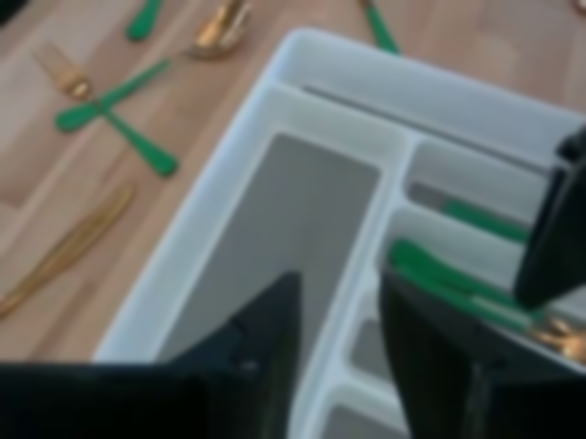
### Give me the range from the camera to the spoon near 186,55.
About 37.5 cm

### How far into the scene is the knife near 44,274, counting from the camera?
About 28.4 cm

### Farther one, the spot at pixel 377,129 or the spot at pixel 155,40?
The spot at pixel 155,40

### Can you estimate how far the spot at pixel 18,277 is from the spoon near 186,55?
About 23.9 cm

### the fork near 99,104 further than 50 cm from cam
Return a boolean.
False

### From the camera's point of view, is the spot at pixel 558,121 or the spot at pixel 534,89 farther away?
The spot at pixel 534,89

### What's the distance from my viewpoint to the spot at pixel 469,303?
About 27.3 cm

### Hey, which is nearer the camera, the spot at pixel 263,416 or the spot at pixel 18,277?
The spot at pixel 263,416

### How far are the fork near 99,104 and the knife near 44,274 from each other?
About 15.6 cm

